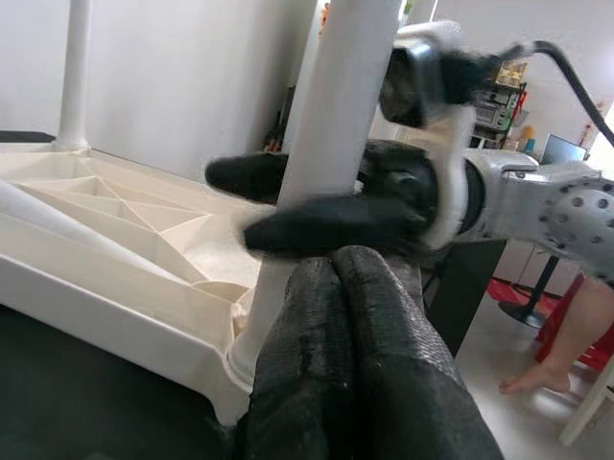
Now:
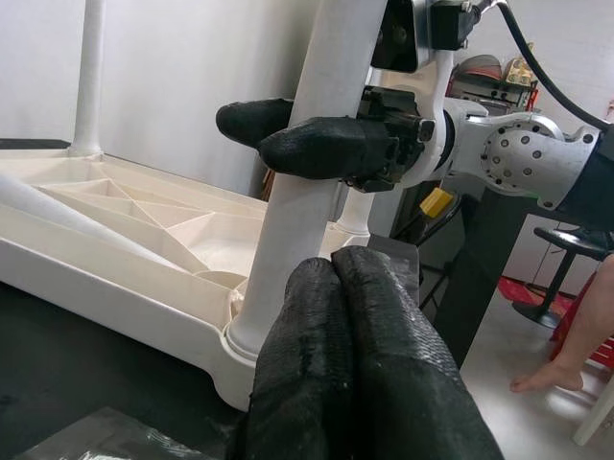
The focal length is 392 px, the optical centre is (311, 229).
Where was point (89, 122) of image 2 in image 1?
[75, 113]
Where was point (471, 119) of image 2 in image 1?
moved
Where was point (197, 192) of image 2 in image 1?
[190, 190]
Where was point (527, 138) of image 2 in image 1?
moved
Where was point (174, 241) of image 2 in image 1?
[169, 245]
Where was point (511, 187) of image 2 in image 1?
moved
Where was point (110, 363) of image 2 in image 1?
[99, 383]
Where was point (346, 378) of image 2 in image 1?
on the gripper
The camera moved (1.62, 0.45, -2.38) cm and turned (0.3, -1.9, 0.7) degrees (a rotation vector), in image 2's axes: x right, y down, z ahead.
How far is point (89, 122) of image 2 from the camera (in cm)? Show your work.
In image 1: (75, 113)
Lens distortion: small
With the camera's turn undone = (75, 113) rotated by (-0.3, 1.9, -0.7) degrees = (91, 120)
Shift in x = 91 − 89 = 2 px, too small to triangulate
Depth by eye ≈ 55.9 cm
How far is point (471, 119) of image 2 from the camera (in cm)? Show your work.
In image 1: it moved, so can't triangulate
Depth by eye ≈ 28.1 cm
